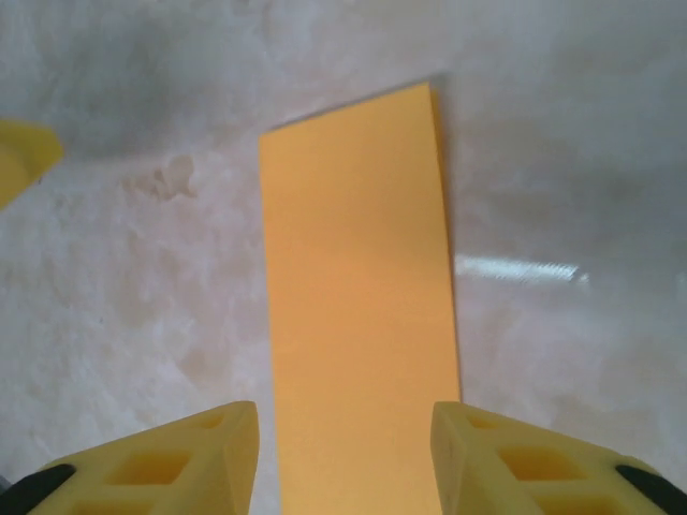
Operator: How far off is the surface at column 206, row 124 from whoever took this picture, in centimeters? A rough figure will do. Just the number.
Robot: 24
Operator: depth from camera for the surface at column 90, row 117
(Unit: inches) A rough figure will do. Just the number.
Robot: 12
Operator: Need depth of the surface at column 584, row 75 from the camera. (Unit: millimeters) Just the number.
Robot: 144
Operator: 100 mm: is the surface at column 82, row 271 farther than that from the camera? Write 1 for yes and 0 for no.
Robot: 1
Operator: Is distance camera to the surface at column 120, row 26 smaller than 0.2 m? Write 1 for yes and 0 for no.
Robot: 0
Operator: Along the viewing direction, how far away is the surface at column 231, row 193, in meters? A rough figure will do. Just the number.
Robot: 0.23
